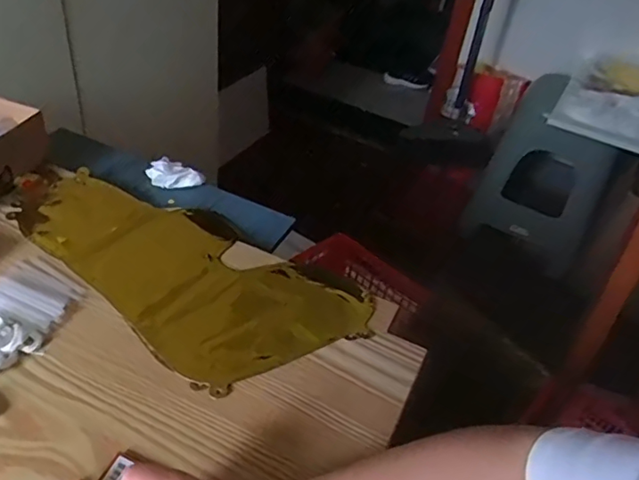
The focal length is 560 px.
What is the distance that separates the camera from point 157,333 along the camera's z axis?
0.532 metres

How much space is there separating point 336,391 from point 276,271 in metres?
0.154

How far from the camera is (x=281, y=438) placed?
18.16 inches

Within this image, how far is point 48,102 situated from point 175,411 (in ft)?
2.705

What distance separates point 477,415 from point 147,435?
632 millimetres

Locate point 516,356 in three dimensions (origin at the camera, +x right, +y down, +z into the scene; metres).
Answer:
(0.306, 0.182, 0.893)

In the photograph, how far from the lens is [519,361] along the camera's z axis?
0.889m

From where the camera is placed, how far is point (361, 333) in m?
0.567

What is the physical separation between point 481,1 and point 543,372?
165.5 cm

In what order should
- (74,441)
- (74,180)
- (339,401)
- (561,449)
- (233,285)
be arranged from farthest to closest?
(74,180) > (233,285) > (339,401) > (74,441) > (561,449)

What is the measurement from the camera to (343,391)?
50.7cm

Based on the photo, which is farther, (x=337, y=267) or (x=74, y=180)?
(x=337, y=267)

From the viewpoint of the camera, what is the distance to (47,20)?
978 millimetres

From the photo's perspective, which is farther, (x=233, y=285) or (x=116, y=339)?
(x=233, y=285)

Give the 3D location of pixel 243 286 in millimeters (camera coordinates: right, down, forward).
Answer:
(-81, 50, 583)

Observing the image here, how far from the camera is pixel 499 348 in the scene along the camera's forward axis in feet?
2.929

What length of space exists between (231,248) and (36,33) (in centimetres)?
66.4

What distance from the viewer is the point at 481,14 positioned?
228.1 centimetres

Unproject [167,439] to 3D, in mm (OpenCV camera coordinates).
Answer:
(-125, 164, 448)

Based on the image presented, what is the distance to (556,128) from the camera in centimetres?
190.2

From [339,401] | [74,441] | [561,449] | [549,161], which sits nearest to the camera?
[561,449]

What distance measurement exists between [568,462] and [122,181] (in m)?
0.592
